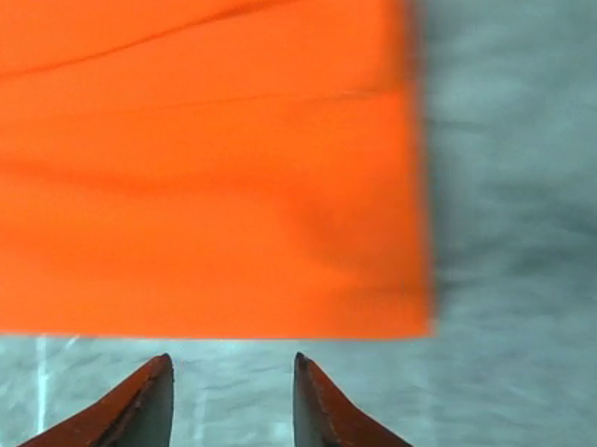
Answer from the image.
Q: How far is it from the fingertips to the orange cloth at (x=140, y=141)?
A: roughly 3.5 inches
